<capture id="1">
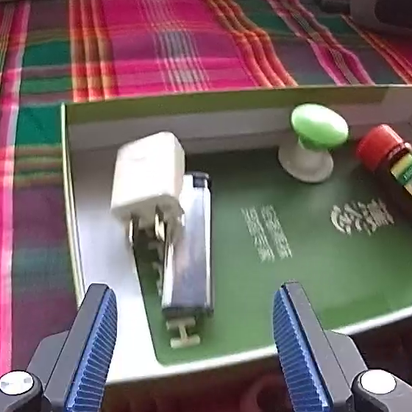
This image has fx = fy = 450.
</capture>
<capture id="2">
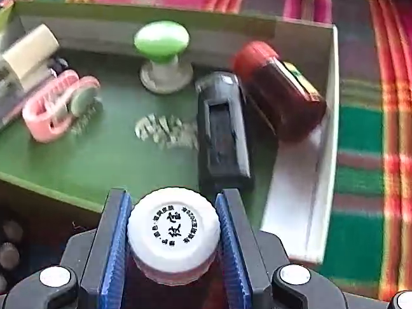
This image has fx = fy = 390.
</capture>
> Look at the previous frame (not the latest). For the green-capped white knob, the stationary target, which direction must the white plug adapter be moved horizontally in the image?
right
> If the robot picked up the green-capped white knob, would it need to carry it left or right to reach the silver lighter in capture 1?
left
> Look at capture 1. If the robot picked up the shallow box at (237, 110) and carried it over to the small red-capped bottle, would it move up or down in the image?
down
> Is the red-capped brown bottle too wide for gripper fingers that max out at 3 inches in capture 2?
no
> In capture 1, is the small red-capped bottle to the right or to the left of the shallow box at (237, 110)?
right
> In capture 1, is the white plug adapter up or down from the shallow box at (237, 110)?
down
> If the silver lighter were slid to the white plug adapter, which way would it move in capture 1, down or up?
up
